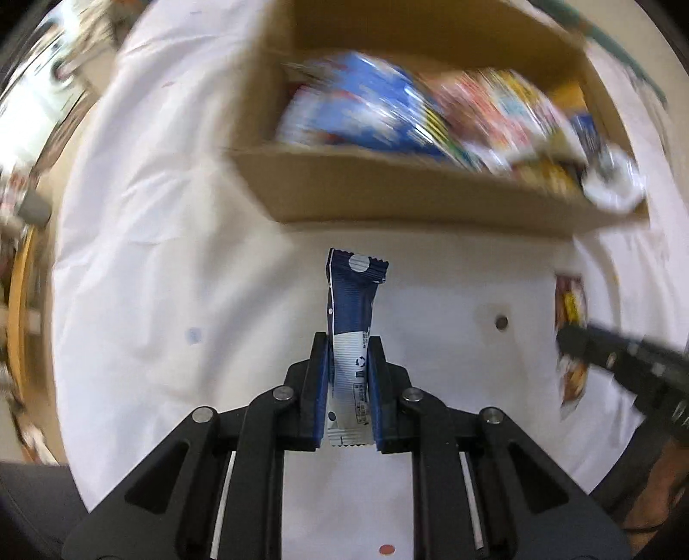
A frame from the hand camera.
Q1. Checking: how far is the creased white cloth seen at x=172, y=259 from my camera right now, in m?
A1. 0.150 metres

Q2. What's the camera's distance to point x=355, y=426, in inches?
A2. 3.7 inches

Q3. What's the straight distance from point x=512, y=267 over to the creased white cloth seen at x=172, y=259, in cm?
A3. 23.6 centimetres

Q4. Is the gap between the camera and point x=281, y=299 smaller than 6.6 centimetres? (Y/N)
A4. N

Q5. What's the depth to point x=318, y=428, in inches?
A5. 2.5 inches

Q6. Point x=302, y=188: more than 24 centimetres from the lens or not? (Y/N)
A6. N

